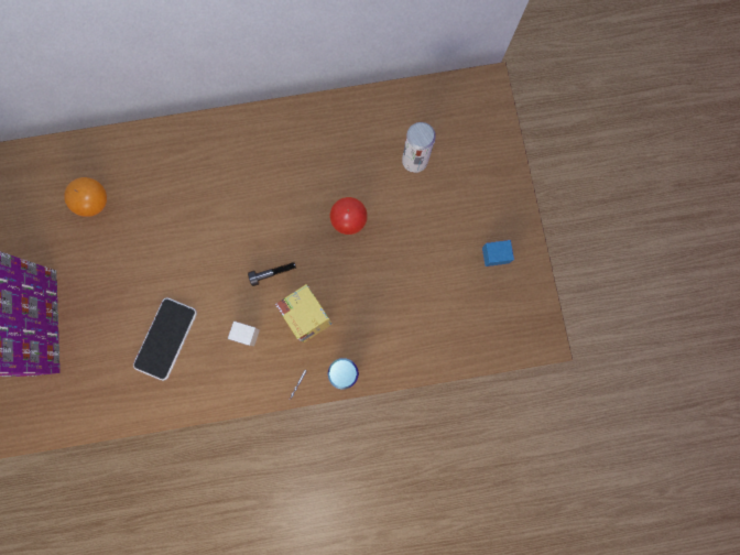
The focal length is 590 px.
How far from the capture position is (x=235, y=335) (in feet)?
3.607

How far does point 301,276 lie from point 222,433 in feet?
2.892

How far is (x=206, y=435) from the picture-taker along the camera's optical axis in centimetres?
182.8

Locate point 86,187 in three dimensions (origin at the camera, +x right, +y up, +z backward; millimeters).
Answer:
(-547, 173, -1124)

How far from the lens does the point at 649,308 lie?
1.914 m

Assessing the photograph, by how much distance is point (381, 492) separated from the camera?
180.9 centimetres

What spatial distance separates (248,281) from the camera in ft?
3.832

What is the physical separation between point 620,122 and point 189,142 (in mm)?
1486

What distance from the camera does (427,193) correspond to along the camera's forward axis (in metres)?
1.203

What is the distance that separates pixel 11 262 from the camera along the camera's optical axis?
3.315ft

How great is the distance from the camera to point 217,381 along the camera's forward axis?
113.5 cm

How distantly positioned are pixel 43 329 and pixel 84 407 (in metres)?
0.168

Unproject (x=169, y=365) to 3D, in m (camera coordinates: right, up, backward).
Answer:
(-0.389, -0.169, -1.131)

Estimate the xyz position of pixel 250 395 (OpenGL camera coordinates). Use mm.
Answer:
(-231, -229, -1132)

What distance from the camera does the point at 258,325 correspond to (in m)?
1.154

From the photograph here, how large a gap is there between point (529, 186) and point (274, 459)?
3.777 feet
